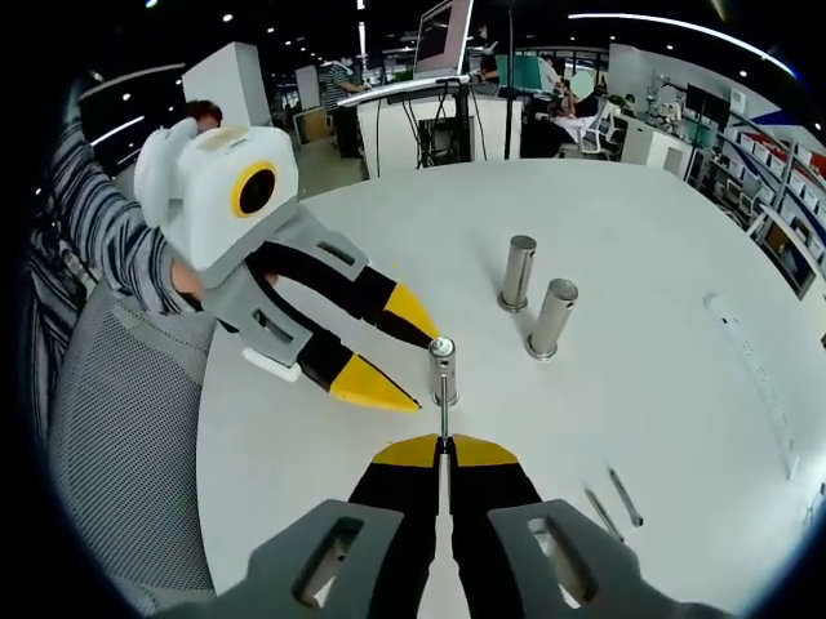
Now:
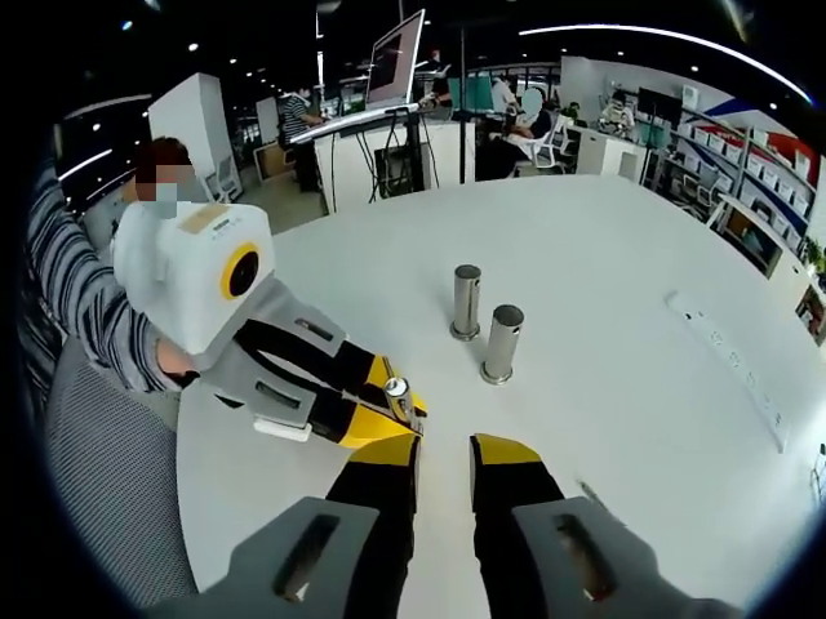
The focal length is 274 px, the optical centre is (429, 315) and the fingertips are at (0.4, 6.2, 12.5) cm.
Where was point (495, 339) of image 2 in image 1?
[546, 312]
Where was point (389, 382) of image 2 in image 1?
[435, 341]
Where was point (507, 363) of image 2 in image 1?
[554, 339]
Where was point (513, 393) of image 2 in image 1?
[556, 371]
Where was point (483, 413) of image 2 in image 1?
[525, 388]
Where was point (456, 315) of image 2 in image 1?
[505, 285]
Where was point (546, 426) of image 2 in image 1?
[584, 408]
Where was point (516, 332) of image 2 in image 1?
[570, 307]
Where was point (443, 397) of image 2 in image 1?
[487, 366]
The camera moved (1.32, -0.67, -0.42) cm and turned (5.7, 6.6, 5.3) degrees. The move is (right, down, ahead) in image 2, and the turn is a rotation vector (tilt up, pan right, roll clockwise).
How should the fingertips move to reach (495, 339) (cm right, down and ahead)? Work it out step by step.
In image 1: (546, 312)
Lens distortion: too large to triangulate
Depth by eye: about 17.4 cm
Right of the camera = (x - centre x) * depth / focal length = (495 - 429) * 17.4 / 274 = 4.2 cm
Down from the camera = (y - centre y) * depth / focal length = (339 - 315) * 17.4 / 274 = 1.5 cm
Offset = (right, down, depth) - fingertips = (4.2, 1.5, 17.4) - (0.4, 6.2, 12.5) = (3.8, -4.7, 4.9) cm
Between the fingers? no
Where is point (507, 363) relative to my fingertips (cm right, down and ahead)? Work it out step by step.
In image 1: (554, 339)
Lens distortion: too large to triangulate
Depth by eye: about 18.8 cm
Right of the camera: about 5.6 cm
Down from the camera: about 3.4 cm
Offset = (right, down, depth) - fingertips = (5.6, 3.4, 18.8) - (0.4, 6.2, 12.5) = (5.2, -2.8, 6.3) cm
Between the fingers? no
